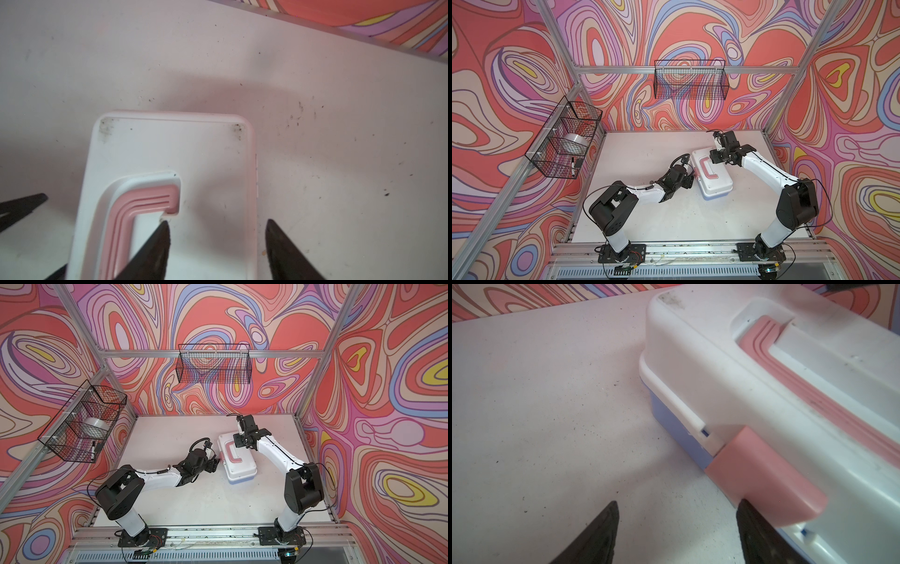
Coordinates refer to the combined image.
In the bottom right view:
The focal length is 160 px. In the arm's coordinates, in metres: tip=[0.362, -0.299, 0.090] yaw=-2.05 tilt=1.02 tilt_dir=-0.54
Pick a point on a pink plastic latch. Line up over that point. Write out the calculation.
Pink plastic latch: pixel (766, 475)
Spot straight below the gripper: (668, 517)
Error right in the picture ≈ 0.040 m
Error up in the picture ≈ 0.013 m
Picture right, in the arm's axes = (cos(yaw), sin(yaw)) = (cos(-2.05), sin(-2.05)) = (-0.461, -0.887)
Picture up, in the arm's axes = (-sin(yaw), cos(yaw)) = (0.887, -0.461)
Move = error right × picture right + error up × picture up = 0.040 × (-0.461, -0.887) + 0.013 × (0.887, -0.461) = (-0.007, -0.041) m
New position = tip + move = (0.362, -0.299) + (-0.007, -0.041) = (0.355, -0.340) m
Distance to move = √((-0.007)² + (-0.041)²) = 0.042 m
Lined up already (within 0.02 m)? 0.042 ≥ 0.02, so no
